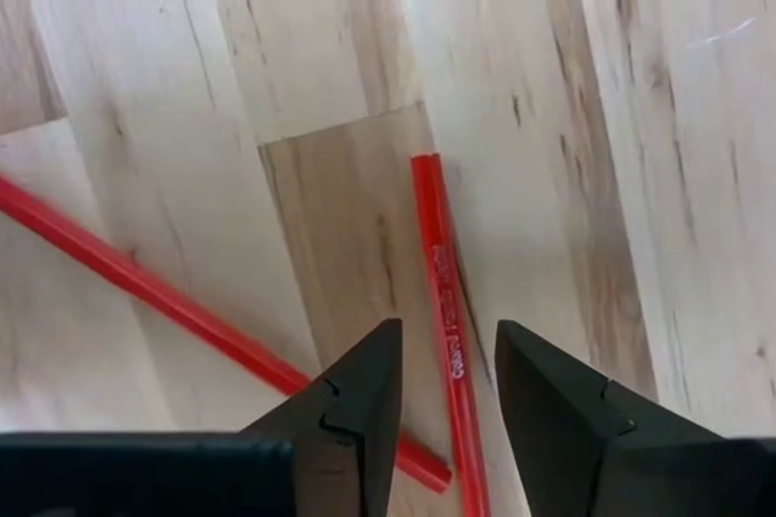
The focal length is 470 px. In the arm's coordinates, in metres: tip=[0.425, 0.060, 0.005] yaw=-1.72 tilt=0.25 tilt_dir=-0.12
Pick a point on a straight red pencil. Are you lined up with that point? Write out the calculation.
Straight red pencil: at (434, 221)
Where the gripper would land: (453, 330)
Gap right in the image: about -0.005 m
Gap up in the image: about 0.029 m
Image right, in the arm's axes = (cos(yaw), sin(yaw)) = (cos(-1.72), sin(-1.72)) = (-0.149, -0.989)
Image up, in the arm's axes = (-sin(yaw), cos(yaw)) = (0.989, -0.149)
Move = gap right * image right + gap up * image up = -0.005 * (-0.149, -0.989) + 0.029 * (0.989, -0.149) = (0.029, 0.001) m
New position = tip + move = (0.425, 0.060) + (0.029, 0.001) = (0.454, 0.061) m
Length of the move = sqrt(0.029^2 + 0.001^2) = 0.029 m
Lined up (within 0.02 m)? 0.029 >= 0.02, so no
